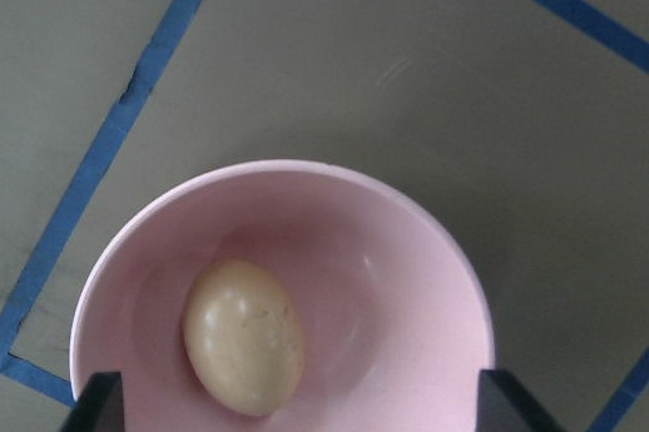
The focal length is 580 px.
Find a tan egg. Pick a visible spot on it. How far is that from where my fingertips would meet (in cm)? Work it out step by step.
Where the fingertips would meet: pixel (296, 384), depth ≈ 16.0 cm
Tan egg: pixel (243, 336), depth ≈ 21.4 cm
Ahead = object depth − fingertip depth = 21.4 − 16.0 = 5.4 cm
Right of the fingertips ≈ -1.5 cm
Down from the fingertips ≈ 0.2 cm
Straight-line distance = √(ahead² + right² + down²) = √(5.4² + (-1.5)² + 0.2²) = 5.6 cm
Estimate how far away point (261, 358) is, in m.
0.213
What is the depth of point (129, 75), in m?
0.223
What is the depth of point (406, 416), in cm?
20.9
